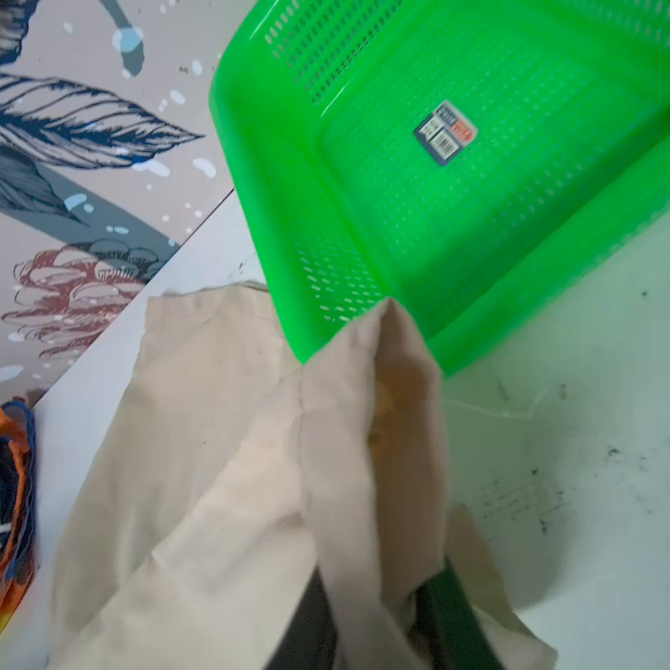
fingers-to-green basket at <608, 96> vertical offset, gripper frame: up by 10.3 centimetres
fingers to the green basket at <608, 96> forward along the tool axis: 20.2 centimetres
the green basket at <608, 96> L/R of the fingertips: right
